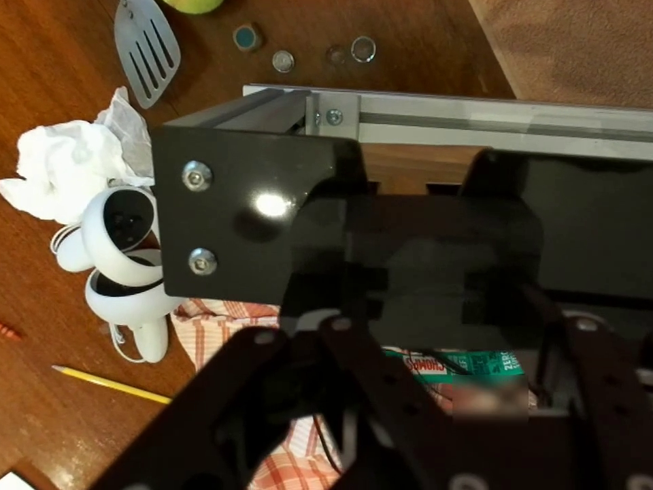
Q: distance between the wooden roller located at (421, 163) and the spot at pixel (632, 459)?
about 228 mm
I'm trying to figure out if the spot at pixel (35, 23) or the wooden roller located at (421, 163) is closer to the camera. Which?
the wooden roller located at (421, 163)
camera to the spot at pixel (430, 428) distance pls
about 81 mm
What's the straight distance from the spot at pixel (274, 174) over to the spot at pixel (35, 23)?
about 382 mm
How far is the spot at pixel (221, 324) to the spot at pixel (619, 383)?
about 478 mm
I want to know how far the spot at pixel (221, 324) is from the camera.
about 537 mm
Give the depth of the spot at pixel (62, 254) relative to the camera.
about 510 mm
